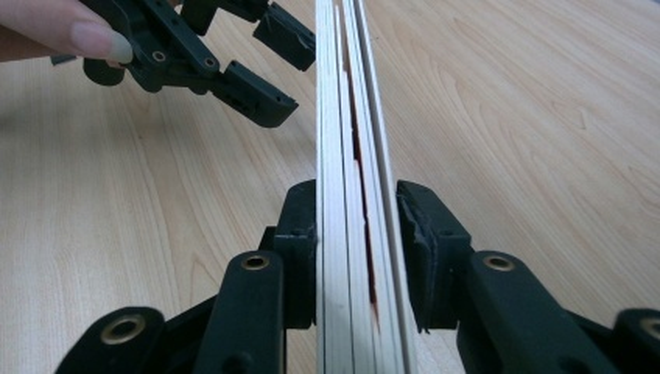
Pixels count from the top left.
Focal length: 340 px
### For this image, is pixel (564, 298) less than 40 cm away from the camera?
yes

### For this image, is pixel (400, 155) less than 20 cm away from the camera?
no

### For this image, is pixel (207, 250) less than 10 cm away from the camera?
no

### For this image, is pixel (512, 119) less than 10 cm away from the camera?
no

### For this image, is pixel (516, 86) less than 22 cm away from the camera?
no

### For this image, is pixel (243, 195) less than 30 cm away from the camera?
yes

